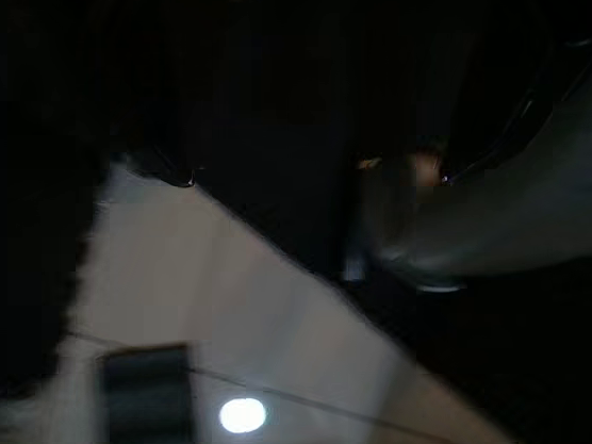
Give me the depth of the surface at (291, 289).
(1) 61.6 centimeters
(2) 32.4 centimeters
1
How far does the surface at (291, 289) sit from the surface at (344, 439)?
(1) 14.7 centimeters
(2) 22.4 centimeters
2
I want to know how far the surface at (249, 392) is from the camera.
(1) 59.2 centimeters
(2) 33.1 centimeters
1
Estimate the camera's range to the surface at (327, 417).
(1) 59.6 centimeters
(2) 33.8 centimeters
1
Let me check the distance from the surface at (215, 344) to the surface at (260, 327).
(1) 4.3 centimeters
(2) 6.8 centimeters
(3) 1.7 centimeters
(4) 2.7 centimeters
2
